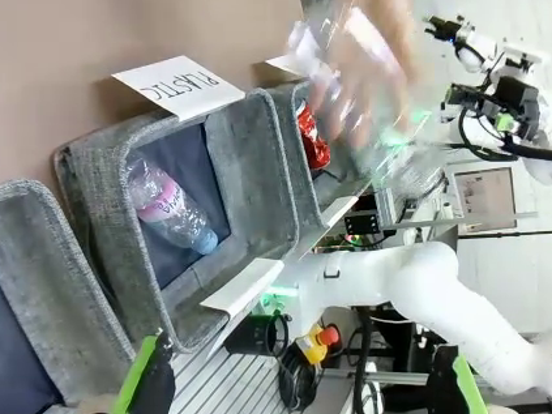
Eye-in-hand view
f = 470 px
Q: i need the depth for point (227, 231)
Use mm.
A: 655
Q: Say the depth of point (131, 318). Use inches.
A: 17.1
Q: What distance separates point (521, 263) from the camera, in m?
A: 3.208
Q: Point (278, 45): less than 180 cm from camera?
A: yes
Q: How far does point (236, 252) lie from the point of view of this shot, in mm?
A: 642
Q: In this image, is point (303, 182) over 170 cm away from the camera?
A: no
